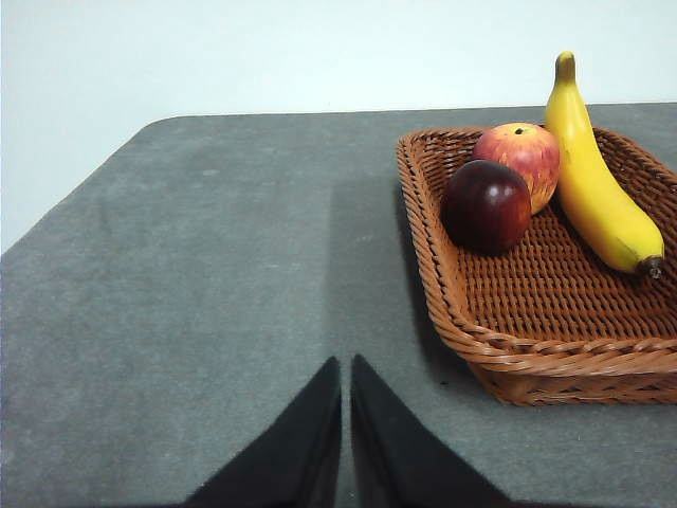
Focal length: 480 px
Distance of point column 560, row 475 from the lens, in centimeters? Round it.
It's 22cm away.

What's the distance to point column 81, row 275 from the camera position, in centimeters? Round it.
Maybe 36cm.

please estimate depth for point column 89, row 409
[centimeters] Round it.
About 26cm from the camera.

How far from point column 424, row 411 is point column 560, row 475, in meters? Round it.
Around 0.07m.

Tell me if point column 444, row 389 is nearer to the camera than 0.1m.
No.

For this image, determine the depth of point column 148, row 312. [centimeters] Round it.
Point column 148, row 312 sits about 32cm away.

